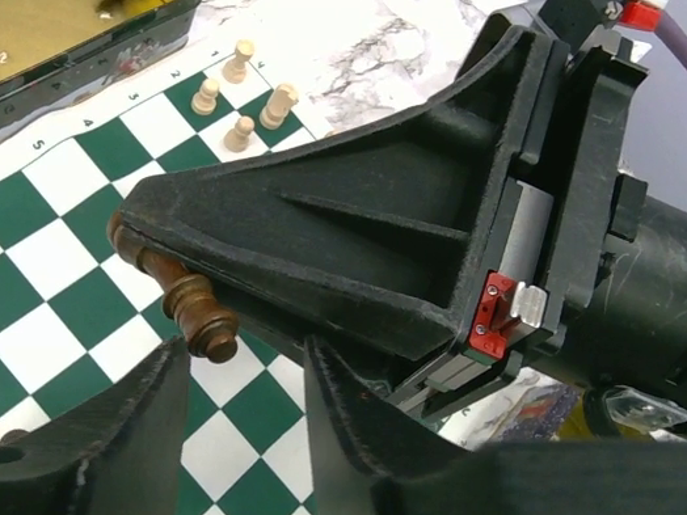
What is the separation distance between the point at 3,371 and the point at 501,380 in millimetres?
262

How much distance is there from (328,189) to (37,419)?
0.763 ft

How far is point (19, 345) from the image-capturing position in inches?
11.30

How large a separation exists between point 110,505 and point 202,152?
0.332m

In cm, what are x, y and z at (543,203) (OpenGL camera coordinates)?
(4.7, 1.3, -14.3)

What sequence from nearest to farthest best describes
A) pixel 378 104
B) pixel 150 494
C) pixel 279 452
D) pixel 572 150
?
pixel 150 494 → pixel 572 150 → pixel 279 452 → pixel 378 104

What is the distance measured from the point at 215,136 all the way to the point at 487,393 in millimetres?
295

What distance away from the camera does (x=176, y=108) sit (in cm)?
38.0

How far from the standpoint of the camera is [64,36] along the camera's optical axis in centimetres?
35.8

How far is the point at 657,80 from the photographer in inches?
22.71

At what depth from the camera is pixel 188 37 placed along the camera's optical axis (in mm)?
405

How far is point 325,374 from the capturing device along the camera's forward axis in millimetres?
112

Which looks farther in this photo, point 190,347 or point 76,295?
point 76,295

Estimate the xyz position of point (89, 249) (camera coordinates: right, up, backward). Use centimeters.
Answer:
(-15.0, 0.5, -32.1)

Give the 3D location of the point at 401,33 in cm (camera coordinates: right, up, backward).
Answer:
(4.9, 19.4, -50.8)

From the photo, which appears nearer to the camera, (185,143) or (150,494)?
(150,494)

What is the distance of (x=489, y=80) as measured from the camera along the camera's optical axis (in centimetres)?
15.9

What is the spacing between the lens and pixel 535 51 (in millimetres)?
161

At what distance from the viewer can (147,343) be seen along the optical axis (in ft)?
1.046

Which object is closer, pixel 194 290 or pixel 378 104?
pixel 194 290

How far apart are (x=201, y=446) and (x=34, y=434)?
0.253 metres

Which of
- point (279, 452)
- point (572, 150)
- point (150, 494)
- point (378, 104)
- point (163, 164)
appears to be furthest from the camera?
point (378, 104)

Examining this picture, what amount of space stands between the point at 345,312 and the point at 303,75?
1.149 feet
